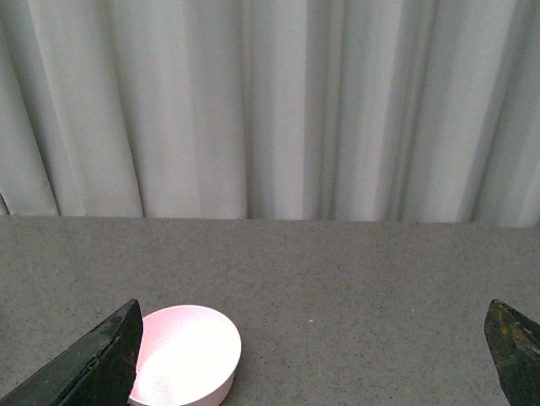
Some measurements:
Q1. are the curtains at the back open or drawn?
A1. drawn shut

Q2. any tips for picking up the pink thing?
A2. pinch it gently by the rim

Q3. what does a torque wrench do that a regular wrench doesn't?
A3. it lets you tighten a bolt to a specific set torque so you don't over- or under-tighten it.

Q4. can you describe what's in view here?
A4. a round pink container sits on a speckled grey-brown surface, close to the gripper's left finger. the dark gripper fingers poke in from the bottom corners, and pale grey curtains hang across the back. the rest of the surface is mostly bare.

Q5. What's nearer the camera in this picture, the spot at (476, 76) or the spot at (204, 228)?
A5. That would be the spot at (476, 76).

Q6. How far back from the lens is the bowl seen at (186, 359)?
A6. 0.444 m, roughly.

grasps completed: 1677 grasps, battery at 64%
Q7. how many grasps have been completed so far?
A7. 1677 grasps

